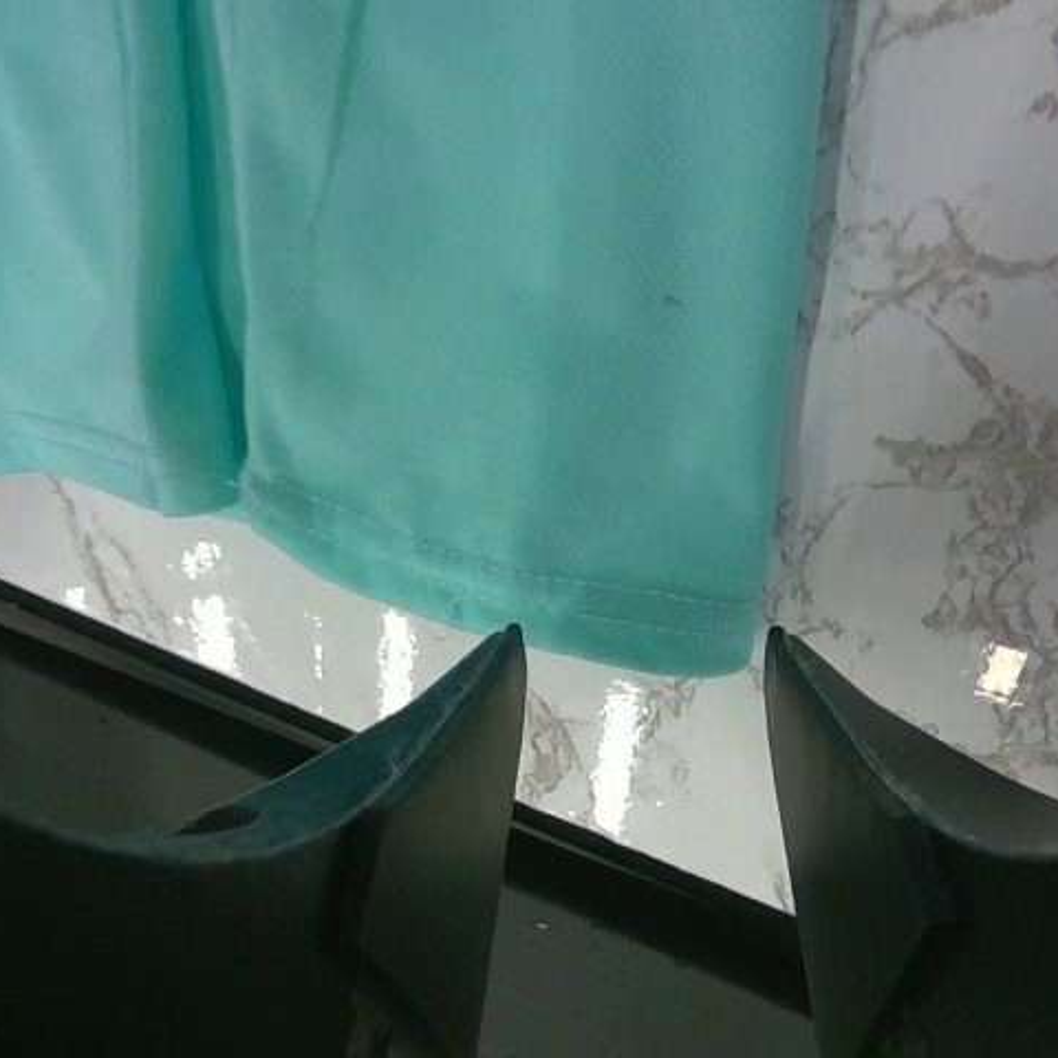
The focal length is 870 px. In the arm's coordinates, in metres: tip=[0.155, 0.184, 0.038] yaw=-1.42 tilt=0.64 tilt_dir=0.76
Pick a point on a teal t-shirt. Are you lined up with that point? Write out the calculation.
Teal t-shirt: at (415, 285)
Where the gripper would land, going straight down: (673, 616)
Offset right in the image ≈ -0.056 m
Offset up in the image ≈ 0.058 m
Image right, in the arm's axes = (cos(yaw), sin(yaw)) = (cos(-1.42), sin(-1.42)) = (0.150, -0.989)
Image up, in the arm's axes = (-sin(yaw), cos(yaw)) = (0.989, 0.150)
Move = offset right × image right + offset up × image up = -0.056 × (0.150, -0.989) + 0.058 × (0.989, 0.150) = (0.049, 0.064) m
Target = tip + move = (0.155, 0.184) + (0.049, 0.064) = (0.204, 0.248) m
Distance to move = √(0.049² + 0.064²) = 0.081 m
Lined up (within 0.02 m)? 0.081 ≥ 0.02, so no
